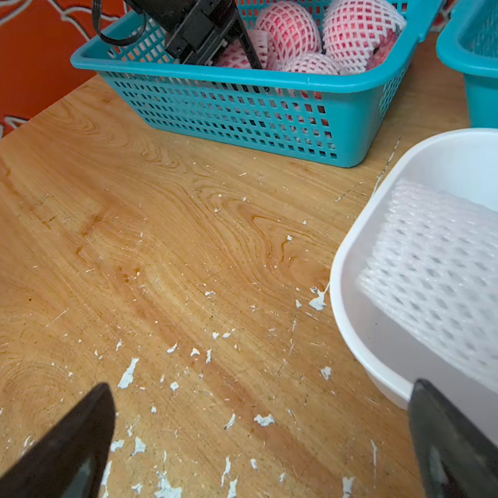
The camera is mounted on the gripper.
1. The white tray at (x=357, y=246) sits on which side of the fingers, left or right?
right
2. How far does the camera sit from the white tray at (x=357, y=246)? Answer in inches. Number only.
7.3
